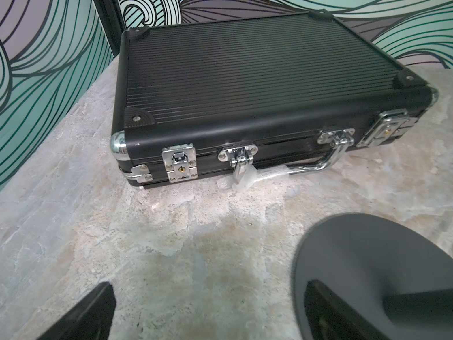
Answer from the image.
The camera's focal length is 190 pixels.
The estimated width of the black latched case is 29.1 centimeters.
